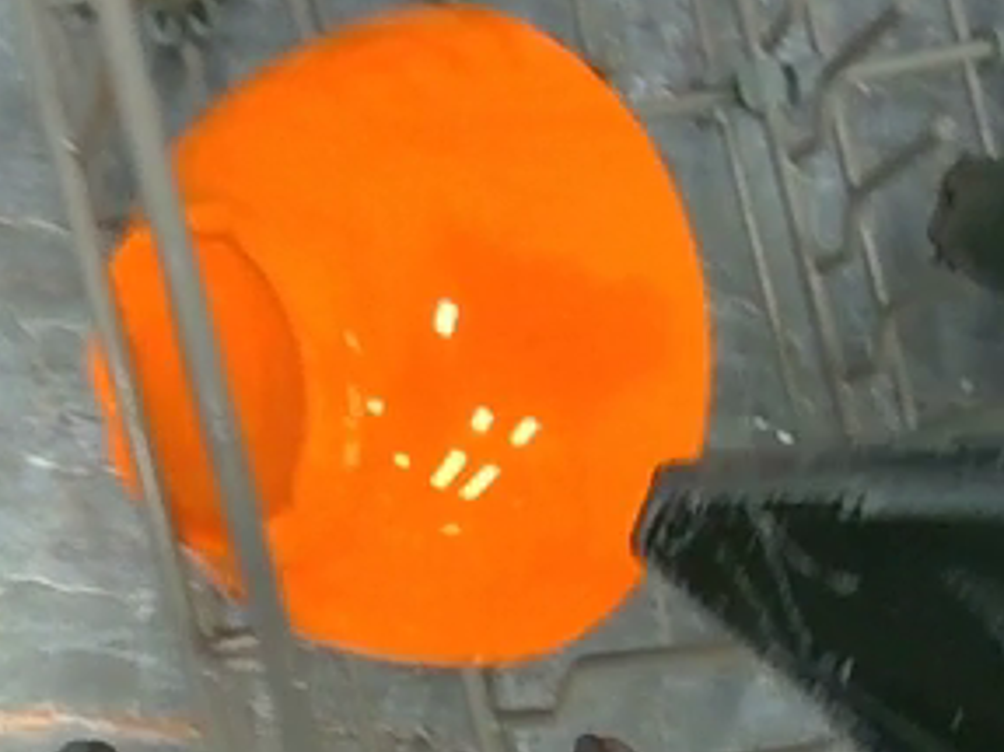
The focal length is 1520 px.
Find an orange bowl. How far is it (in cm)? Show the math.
Pixel: (435, 225)
Endpoints: (384, 15), (547, 652)
Size in pixels = √((547 - 384)² + (652 - 15)²) = 658 px
Physical size ≈ 10.8 cm
Distance from the camera = focal length · physical size / size in pixels = 1520 · 10.8 / 658 = 24.9 cm
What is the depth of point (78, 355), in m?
0.338
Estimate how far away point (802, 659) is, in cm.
15.7
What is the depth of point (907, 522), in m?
0.139
